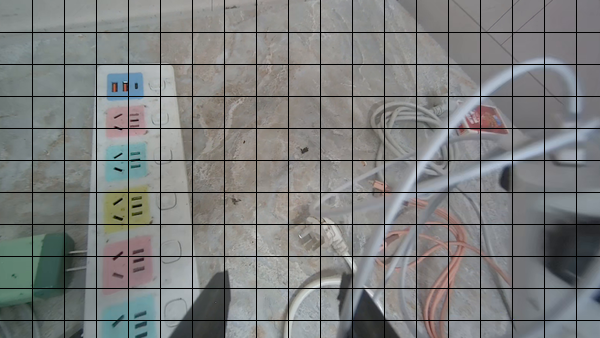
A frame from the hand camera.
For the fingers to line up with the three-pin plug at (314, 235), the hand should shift 3.7 cm to the right.
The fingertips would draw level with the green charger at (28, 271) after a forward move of 6.7 cm.
